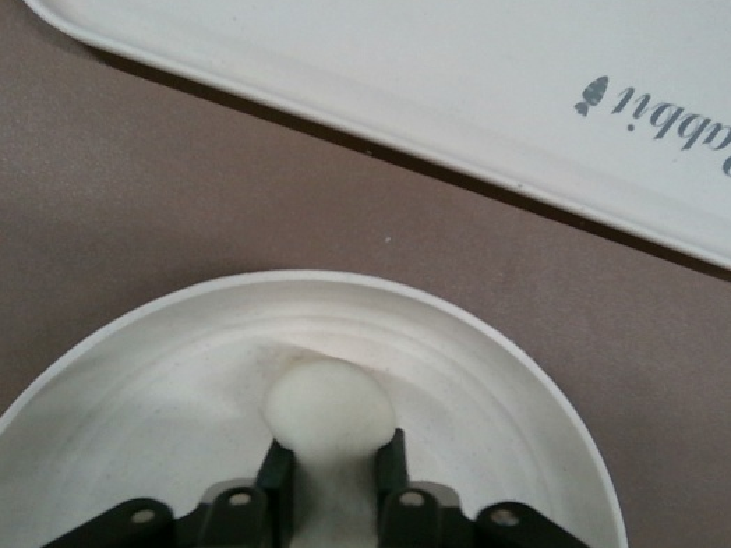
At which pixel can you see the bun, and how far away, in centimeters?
(329,417), 14.5 centimeters

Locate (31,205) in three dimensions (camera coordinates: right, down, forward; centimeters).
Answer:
(-10.1, -2.1, 16.4)

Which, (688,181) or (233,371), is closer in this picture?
(233,371)

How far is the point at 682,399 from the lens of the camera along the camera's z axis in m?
0.190

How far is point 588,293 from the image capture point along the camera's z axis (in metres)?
0.187

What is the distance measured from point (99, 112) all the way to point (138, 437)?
0.101 meters

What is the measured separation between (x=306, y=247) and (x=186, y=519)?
0.283 feet

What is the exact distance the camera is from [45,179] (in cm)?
16.5

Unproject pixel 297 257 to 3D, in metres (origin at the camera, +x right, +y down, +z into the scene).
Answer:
(-0.022, -0.005, 0.174)

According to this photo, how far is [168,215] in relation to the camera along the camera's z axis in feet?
0.554

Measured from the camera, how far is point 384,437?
0.478ft

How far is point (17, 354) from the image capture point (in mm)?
163

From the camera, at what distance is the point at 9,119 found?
0.164 meters

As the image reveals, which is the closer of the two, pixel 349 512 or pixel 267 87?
pixel 349 512

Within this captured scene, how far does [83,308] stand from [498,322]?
133mm

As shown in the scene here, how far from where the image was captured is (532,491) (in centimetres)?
17.1

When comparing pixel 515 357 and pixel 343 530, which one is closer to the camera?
pixel 343 530

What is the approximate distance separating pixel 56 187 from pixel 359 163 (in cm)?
9.3
